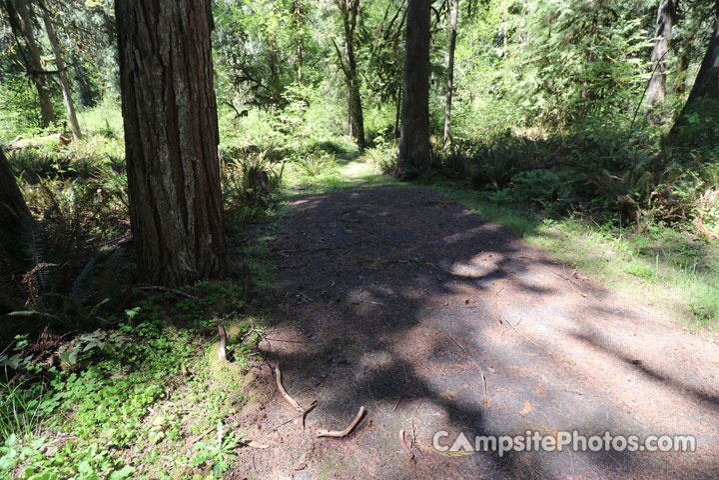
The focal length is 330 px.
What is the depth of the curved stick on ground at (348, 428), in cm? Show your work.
Endpoints: (317, 437), (366, 409)
Real size ≈ 31.0 cm
Size in pixels = √((366 - 317)² + (437 - 409)²) = 56 px
Depth = focal length × real size / size in pixels = 330 × 31.0 / 56 = 182.7 cm
